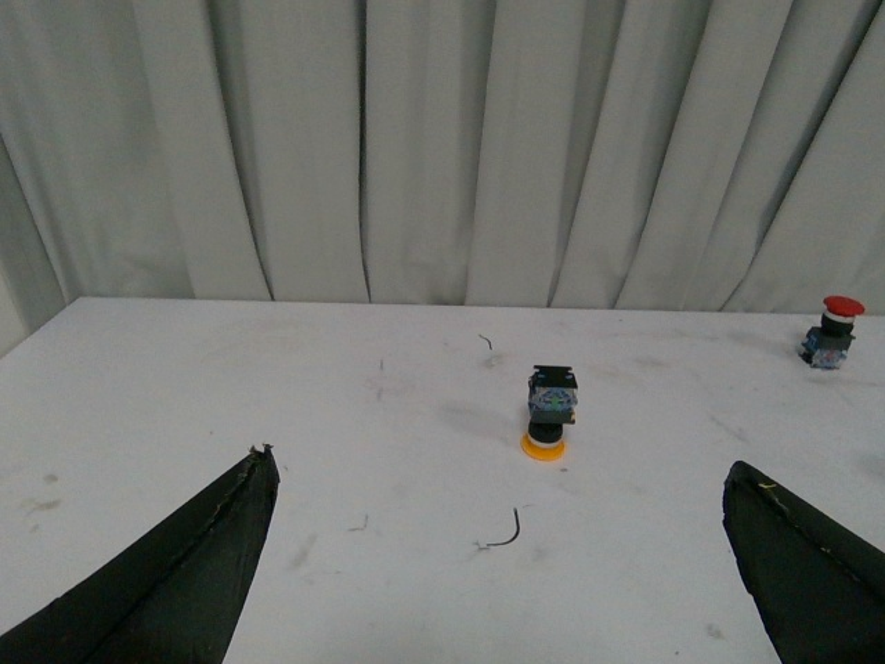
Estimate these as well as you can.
Looking down the gripper's axis, the fingertips are behind the yellow cap by 0.28 meters.
